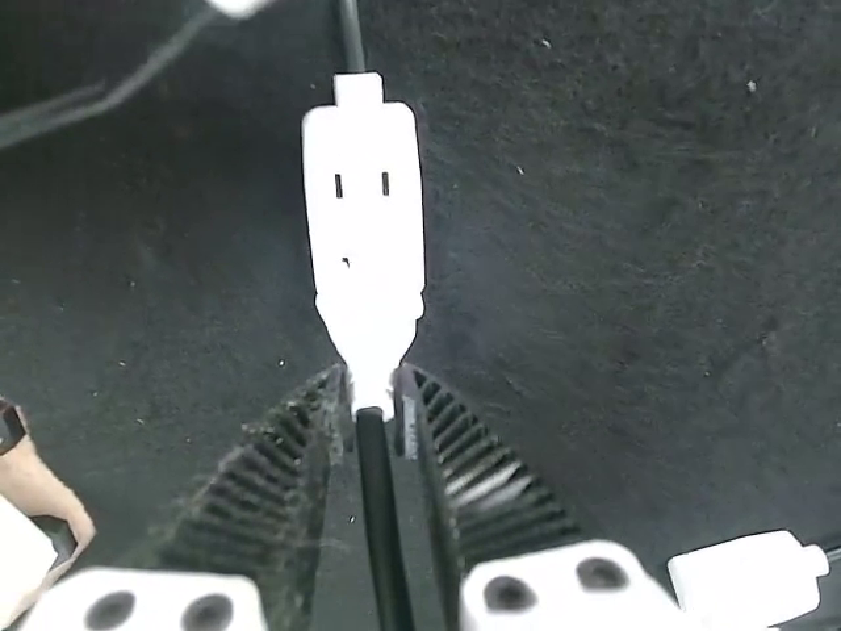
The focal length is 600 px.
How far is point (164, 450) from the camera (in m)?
0.206
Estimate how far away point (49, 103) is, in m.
0.157
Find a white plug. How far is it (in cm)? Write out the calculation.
Position in the image: (360, 141)
Edges: (312, 252), (422, 241)
Size in the image = sqrt((422 - 312)^2 + (252 - 241)^2) = 111 px
Real size: about 2.7 cm
Depth = focal length * real size / size in the image = 600 * 2.7 / 111 = 14.6 cm
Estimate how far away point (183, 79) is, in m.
0.156
